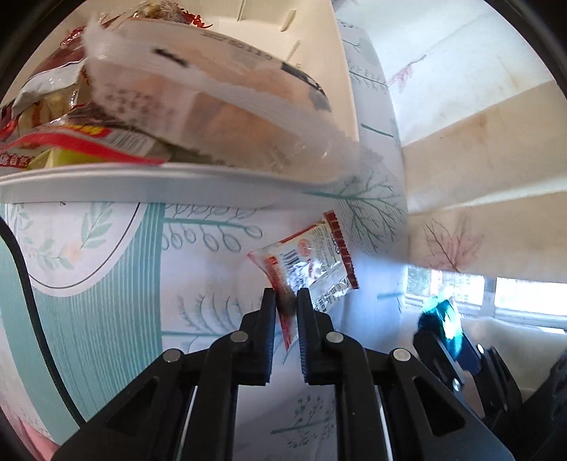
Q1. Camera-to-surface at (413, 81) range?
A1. 13.9 centimeters

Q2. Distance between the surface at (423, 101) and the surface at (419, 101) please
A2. 0.6 centimeters

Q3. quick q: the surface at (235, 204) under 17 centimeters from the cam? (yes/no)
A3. yes

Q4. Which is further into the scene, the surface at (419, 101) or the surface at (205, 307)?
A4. the surface at (419, 101)

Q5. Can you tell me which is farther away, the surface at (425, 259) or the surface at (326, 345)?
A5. the surface at (425, 259)

